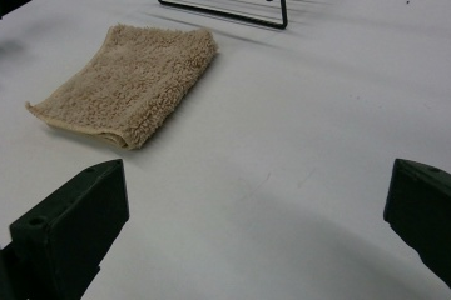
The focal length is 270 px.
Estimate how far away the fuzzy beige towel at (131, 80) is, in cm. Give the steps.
Real size ≈ 12.8 cm
Edge pixels: (75, 132), (187, 31)
Size in pixels = sqrt((187 - 75)^2 + (132 - 31)^2) = 151 px
Depth = focal length * real size / size in pixels = 270 * 12.8 / 151 = 22.9 cm
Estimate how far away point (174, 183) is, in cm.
17.2
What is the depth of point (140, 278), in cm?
14.0
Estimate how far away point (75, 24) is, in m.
0.386
